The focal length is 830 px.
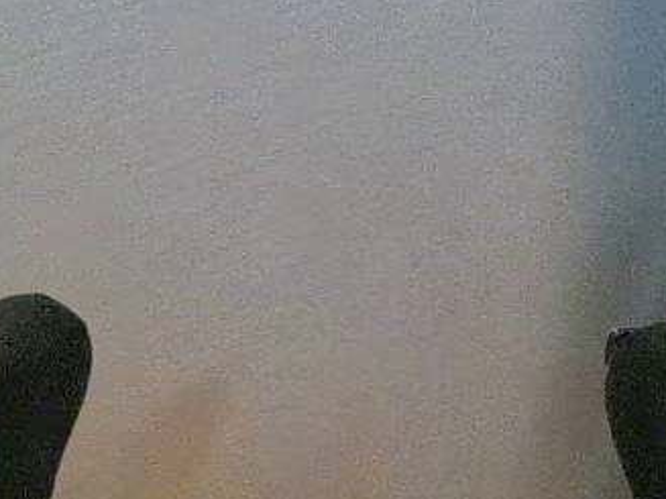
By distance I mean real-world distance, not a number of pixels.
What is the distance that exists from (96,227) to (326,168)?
0.235 ft

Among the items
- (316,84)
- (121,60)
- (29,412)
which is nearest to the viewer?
(29,412)

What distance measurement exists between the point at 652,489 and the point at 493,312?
0.24 metres

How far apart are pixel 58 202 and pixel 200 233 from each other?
0.138 feet

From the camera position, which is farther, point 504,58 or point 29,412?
point 504,58

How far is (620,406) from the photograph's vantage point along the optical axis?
97 mm

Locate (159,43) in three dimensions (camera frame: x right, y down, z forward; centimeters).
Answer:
(-3.9, -4.6, 18.6)

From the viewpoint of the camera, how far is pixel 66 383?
0.301 feet

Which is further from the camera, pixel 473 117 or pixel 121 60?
pixel 473 117

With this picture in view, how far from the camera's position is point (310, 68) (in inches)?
8.57

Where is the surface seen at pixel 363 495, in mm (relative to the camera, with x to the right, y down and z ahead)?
(12, 96, 319)

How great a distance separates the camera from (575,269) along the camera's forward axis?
356 mm

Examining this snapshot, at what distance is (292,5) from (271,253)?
0.07 meters

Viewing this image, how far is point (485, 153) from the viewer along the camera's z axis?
28.3 centimetres

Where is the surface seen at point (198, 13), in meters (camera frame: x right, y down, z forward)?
(-0.031, -0.054, 0.190)

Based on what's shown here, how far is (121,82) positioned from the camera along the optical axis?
183mm

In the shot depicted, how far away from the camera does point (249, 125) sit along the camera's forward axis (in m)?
0.21

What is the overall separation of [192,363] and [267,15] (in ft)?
0.31

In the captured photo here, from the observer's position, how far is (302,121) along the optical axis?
0.22 m

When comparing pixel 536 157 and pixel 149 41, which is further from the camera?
pixel 536 157

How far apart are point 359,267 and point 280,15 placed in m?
0.09

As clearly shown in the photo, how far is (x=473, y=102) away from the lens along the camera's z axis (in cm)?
26.7

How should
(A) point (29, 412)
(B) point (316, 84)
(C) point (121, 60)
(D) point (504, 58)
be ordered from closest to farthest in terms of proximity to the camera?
(A) point (29, 412), (C) point (121, 60), (B) point (316, 84), (D) point (504, 58)
